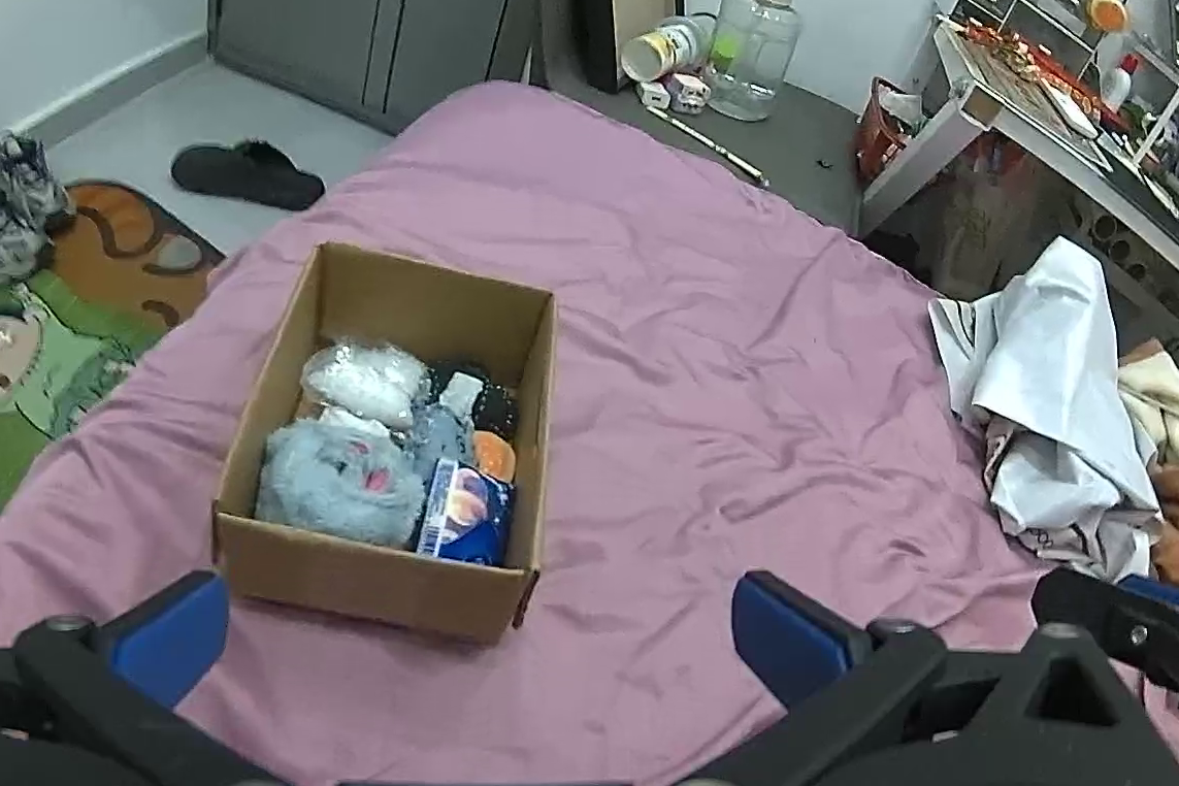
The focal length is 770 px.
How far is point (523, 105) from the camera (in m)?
0.787
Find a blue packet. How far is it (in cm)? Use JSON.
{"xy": [465, 515], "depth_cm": 39.9}
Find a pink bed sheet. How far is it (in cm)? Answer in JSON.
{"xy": [751, 407], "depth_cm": 57.3}
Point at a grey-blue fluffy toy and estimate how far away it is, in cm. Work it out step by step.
Position in the image: (338, 482)
Endpoints: (263, 464), (423, 499)
Size in pixels = √((423 - 263)² + (499 - 464)²) = 164 px
Real size ≈ 8.6 cm
Distance = focal length · real size / size in pixels = 770 · 8.6 / 164 = 40.4 cm
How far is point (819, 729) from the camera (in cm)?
6.9
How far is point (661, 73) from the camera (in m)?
0.951
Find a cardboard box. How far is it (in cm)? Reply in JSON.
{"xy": [441, 315], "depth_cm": 49.3}
